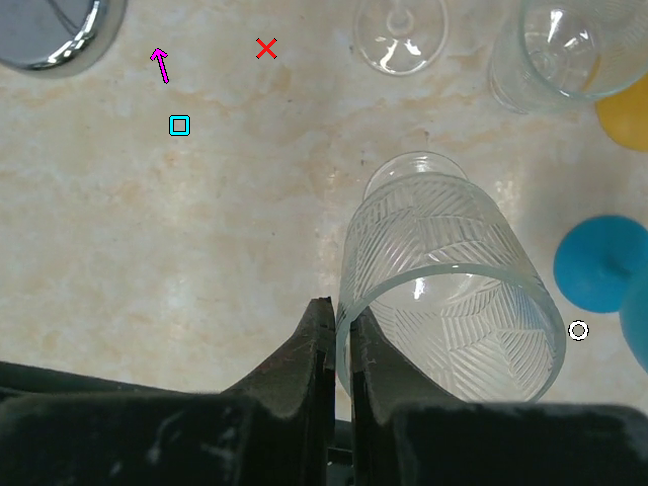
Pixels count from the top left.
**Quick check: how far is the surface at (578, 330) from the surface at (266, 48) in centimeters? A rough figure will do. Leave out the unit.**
32

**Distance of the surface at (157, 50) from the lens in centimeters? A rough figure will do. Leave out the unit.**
35

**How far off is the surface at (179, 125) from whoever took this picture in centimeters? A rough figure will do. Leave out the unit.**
36

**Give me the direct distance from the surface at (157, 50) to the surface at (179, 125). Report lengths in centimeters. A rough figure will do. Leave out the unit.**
6

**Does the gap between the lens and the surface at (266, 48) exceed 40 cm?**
No

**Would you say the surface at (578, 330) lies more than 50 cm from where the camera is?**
No

